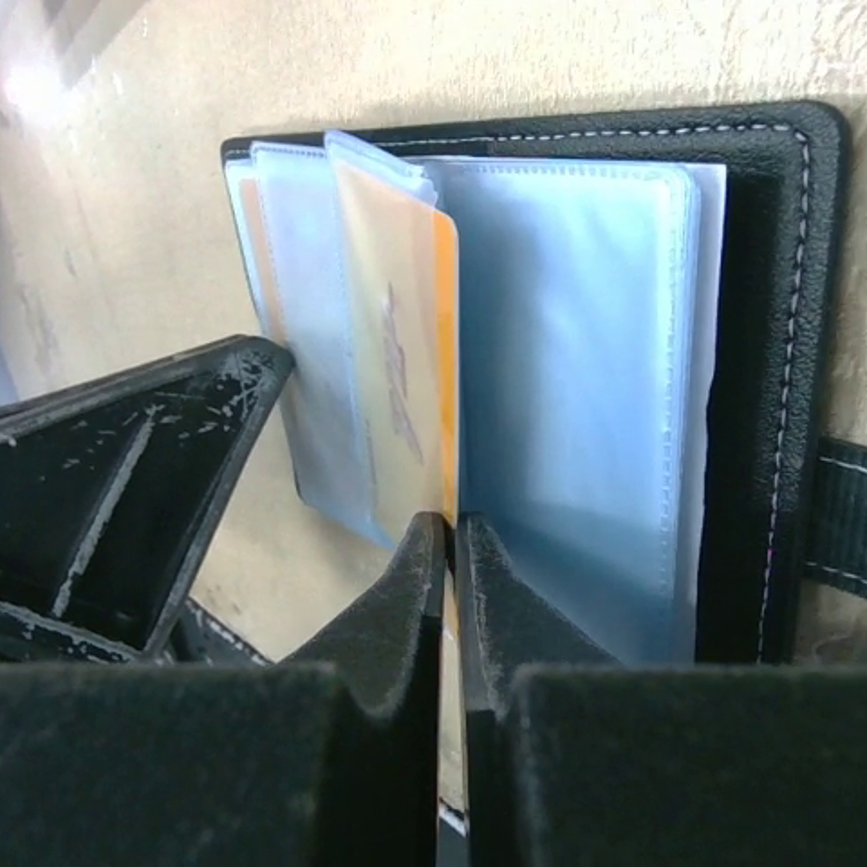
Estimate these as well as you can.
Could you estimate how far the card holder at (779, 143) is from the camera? 9.1 cm
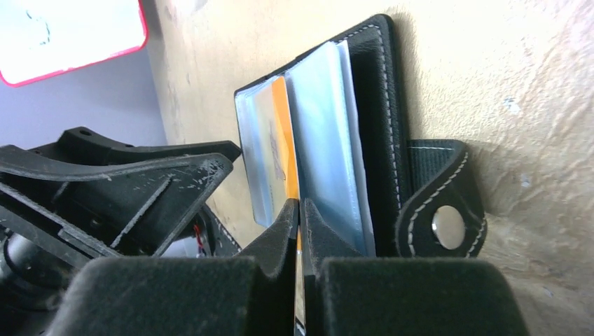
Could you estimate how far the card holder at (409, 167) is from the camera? 9.9 cm
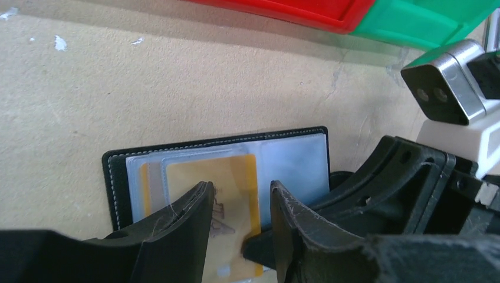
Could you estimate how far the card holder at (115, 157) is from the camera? 14.1 cm
